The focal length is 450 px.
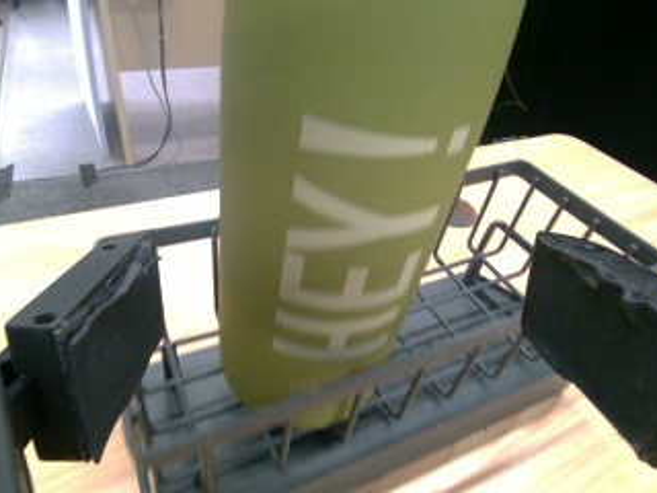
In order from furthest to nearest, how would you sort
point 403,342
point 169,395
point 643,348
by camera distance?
point 403,342, point 169,395, point 643,348

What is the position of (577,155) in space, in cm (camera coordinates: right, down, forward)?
(27.7, -10.2, 51.4)

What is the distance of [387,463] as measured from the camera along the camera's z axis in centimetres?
20.7

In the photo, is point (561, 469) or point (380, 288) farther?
point (561, 469)

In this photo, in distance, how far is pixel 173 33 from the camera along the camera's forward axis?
1408 mm

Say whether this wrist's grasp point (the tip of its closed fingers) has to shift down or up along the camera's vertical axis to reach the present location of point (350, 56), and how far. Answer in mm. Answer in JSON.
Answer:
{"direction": "up", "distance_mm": 44}

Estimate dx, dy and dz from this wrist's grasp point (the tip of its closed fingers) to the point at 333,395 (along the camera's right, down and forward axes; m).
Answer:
(0.000, 0.039, 0.024)

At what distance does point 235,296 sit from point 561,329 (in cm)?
9.1

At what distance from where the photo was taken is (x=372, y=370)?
0.480 feet

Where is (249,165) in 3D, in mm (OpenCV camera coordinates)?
(-20, -20, 109)

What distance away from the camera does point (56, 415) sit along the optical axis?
0.210 ft

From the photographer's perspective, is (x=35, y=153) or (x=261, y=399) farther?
(x=35, y=153)

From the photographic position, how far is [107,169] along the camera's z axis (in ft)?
4.82

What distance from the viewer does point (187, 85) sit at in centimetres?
196.3

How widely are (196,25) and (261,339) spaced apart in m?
1.56

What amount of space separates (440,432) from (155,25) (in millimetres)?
1505

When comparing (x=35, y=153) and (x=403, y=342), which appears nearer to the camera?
(x=403, y=342)

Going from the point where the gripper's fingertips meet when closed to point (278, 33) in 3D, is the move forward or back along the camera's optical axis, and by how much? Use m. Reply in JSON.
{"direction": "back", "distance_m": 0.026}

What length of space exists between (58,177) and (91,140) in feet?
0.84

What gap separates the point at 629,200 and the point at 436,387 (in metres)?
0.36

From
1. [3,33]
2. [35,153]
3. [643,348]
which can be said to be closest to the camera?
[643,348]

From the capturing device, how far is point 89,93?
1589 millimetres

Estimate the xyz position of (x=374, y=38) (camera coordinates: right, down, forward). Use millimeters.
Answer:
(8, -39, 84)

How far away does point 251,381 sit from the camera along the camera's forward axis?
157 mm

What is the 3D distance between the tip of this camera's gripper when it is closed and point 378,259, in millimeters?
13

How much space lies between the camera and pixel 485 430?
24.5 cm

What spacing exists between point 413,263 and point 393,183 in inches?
1.28
